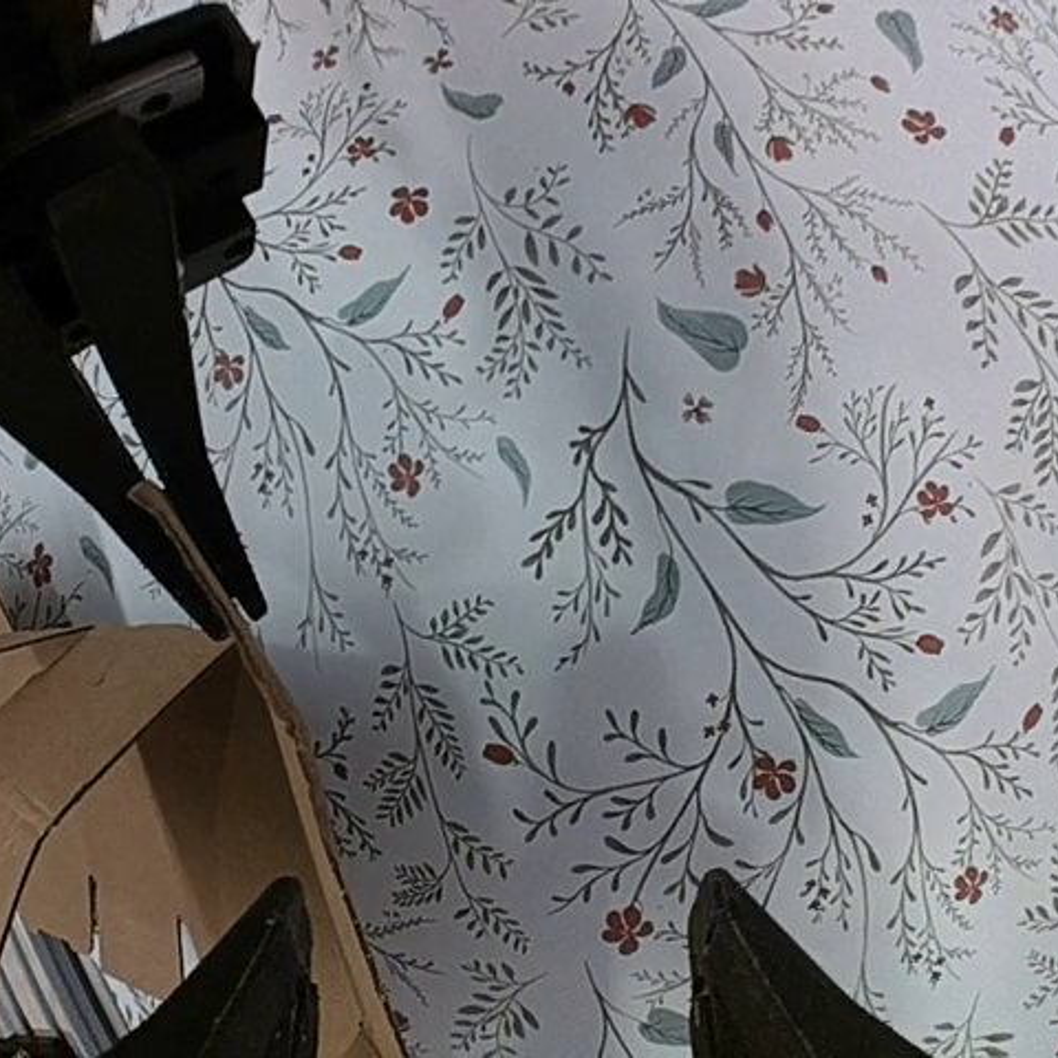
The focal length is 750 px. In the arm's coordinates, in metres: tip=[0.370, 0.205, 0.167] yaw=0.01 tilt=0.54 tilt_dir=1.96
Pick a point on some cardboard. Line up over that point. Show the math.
Cardboard: at (73, 776)
Where the gripper would land: (598, 712)
Error right in the picture ≈ -0.089 m
Error up in the picture ≈ 0.007 m, ignoring height (the point only appears below the landing spot because of the viewpoint)
Picture right, in the arm's axes = (cos(yaw), sin(yaw)) = (cos(0.01), sin(0.01)) = (1.000, 0.010)
Picture up, in the arm's axes = (-sin(yaw), cos(yaw)) = (-0.010, 1.000)
Move = error right × picture right + error up × picture up = -0.089 × (1.000, 0.010) + 0.007 × (-0.010, 1.000) = (-0.089, 0.006) m
New position = tip + move = (0.370, 0.205) + (-0.089, 0.006) = (0.281, 0.211) m
Length of the move = √((-0.089)² + 0.006²) = 0.089 m
Lined up before the move (within 0.02 m)? 0.089 ≥ 0.02, so no
